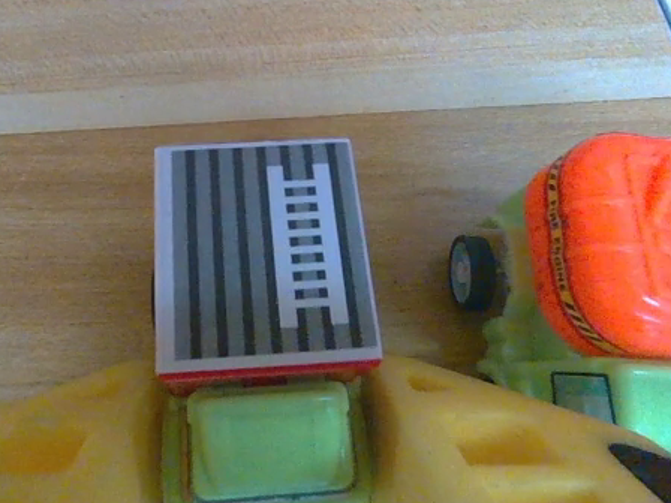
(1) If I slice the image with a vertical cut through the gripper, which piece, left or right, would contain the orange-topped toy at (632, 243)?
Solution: Right.
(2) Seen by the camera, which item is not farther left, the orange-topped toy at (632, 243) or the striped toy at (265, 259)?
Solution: The orange-topped toy.
